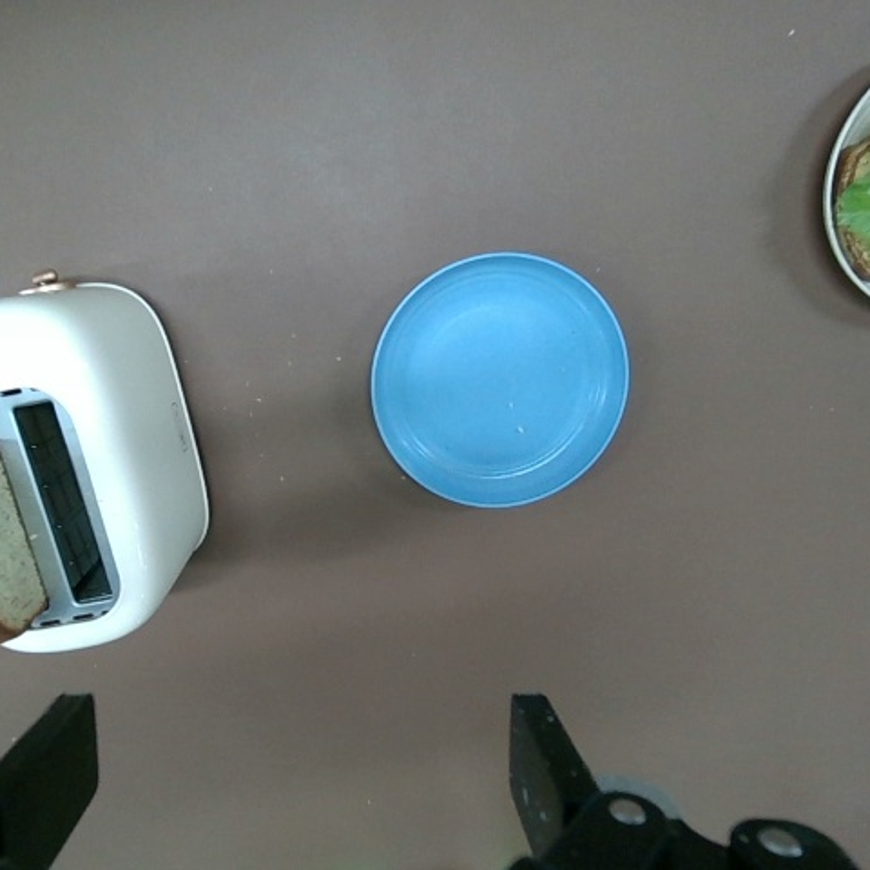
Suppose a robot must pull the toaster, not push it, so it lines up with the image centre. Which side of the toaster should the gripper hold, right or left? -> right
To blur out the toaster for privacy, which half of the image can stay sharp, left or right? -> right
